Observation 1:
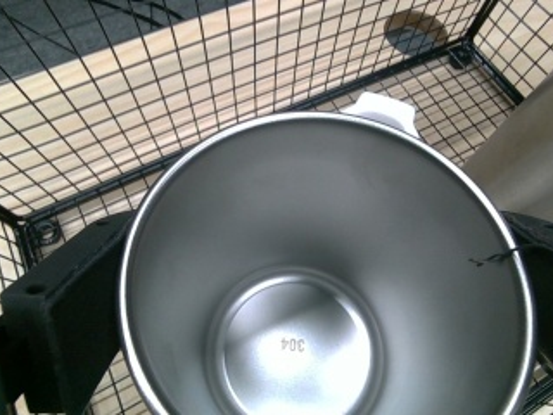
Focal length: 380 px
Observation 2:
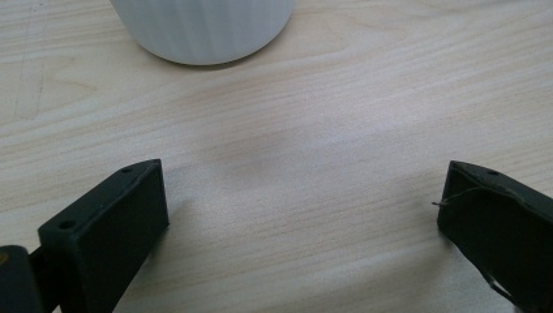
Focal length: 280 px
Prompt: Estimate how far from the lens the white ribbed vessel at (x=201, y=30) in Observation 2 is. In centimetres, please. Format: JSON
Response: {"value_cm": 10.6}

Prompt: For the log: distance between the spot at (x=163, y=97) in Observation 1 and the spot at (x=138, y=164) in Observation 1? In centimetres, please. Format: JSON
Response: {"value_cm": 5.6}

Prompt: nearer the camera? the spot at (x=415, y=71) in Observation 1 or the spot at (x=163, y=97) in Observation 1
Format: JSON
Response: {"value": "spot at (x=163, y=97) in Observation 1"}

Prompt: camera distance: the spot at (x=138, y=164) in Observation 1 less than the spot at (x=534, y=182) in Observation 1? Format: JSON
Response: {"value": false}

